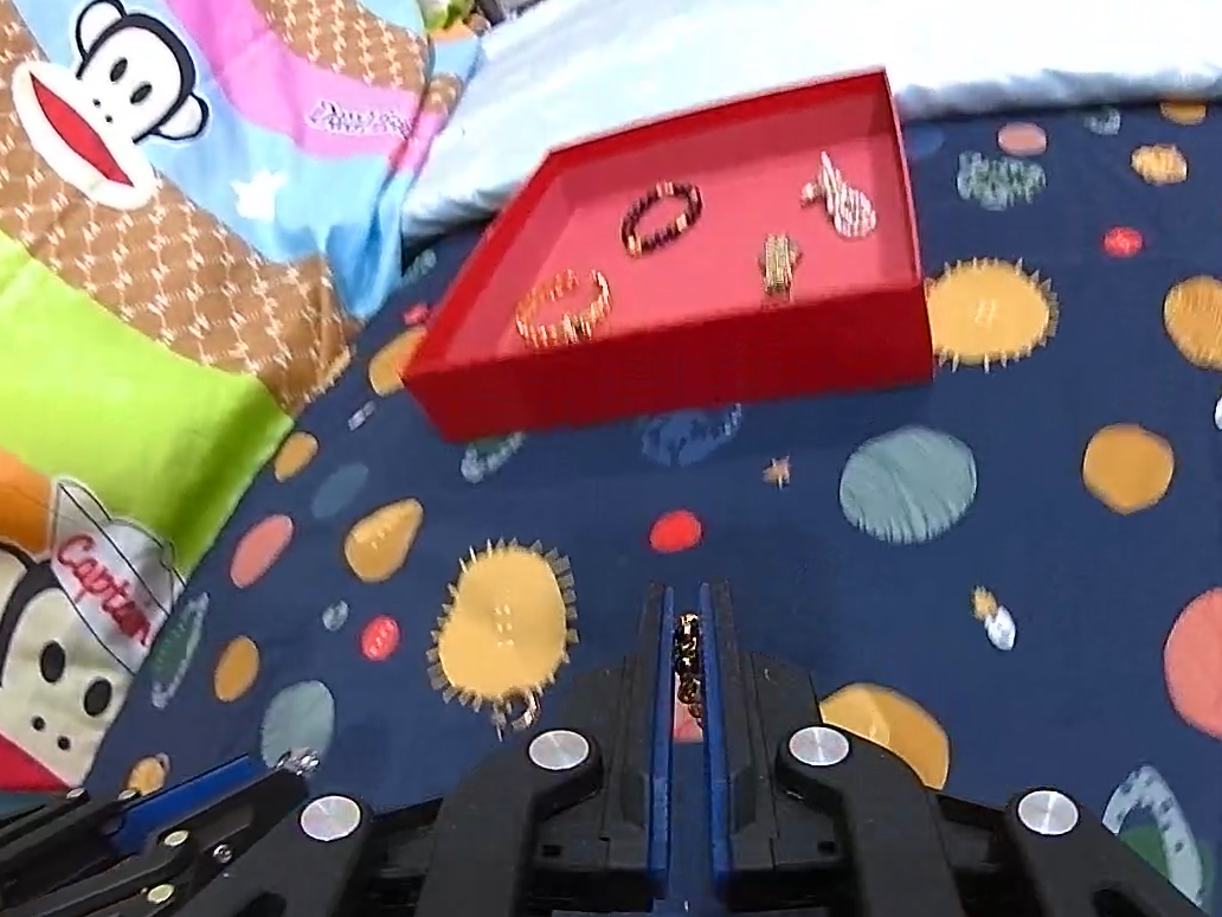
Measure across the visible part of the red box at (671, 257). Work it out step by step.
Physical span ≈ 25.1 cm
Opposite edges: (450, 288), (914, 225)
Span in pixels = √((914 - 450)² + (288 - 225)²) = 468 px
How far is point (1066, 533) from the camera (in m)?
0.217
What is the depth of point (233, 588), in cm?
34.6
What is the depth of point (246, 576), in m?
0.350
